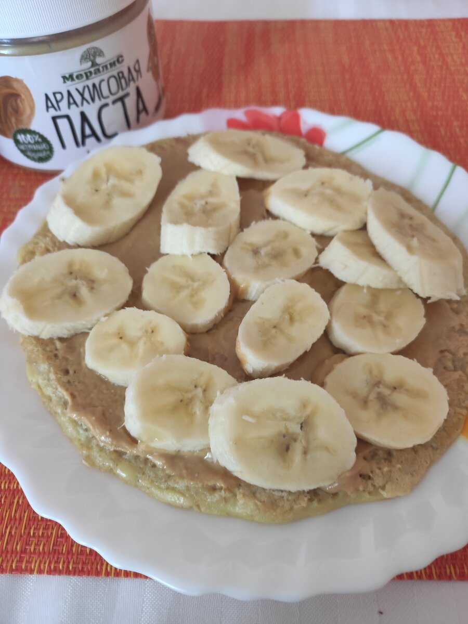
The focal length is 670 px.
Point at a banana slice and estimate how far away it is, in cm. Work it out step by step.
Position in the image: (281, 434)
Opposite edges: (209, 419), (353, 450)
Span in the image = sqrt((353 - 209)^2 + (450 - 419)^2) = 147 px
Physical span: about 4.5 cm
Depth = focal length * physical span / span in the image = 670 * 4.5 / 147 = 20.5 cm
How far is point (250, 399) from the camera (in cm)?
20.8
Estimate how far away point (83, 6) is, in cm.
25.3
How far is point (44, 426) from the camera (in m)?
0.233
